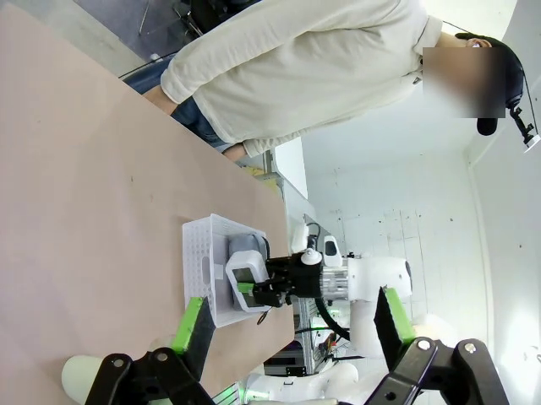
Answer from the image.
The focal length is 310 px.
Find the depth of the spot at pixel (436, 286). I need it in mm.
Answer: 3005 mm
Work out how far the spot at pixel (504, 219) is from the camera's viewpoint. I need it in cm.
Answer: 246.4 cm
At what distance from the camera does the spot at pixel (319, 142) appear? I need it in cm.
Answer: 314.8 cm
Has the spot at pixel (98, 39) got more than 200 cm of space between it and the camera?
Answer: nope
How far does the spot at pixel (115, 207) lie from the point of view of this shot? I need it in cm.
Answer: 43.2 cm
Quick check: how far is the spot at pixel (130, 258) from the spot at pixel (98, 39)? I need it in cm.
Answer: 143.4 cm
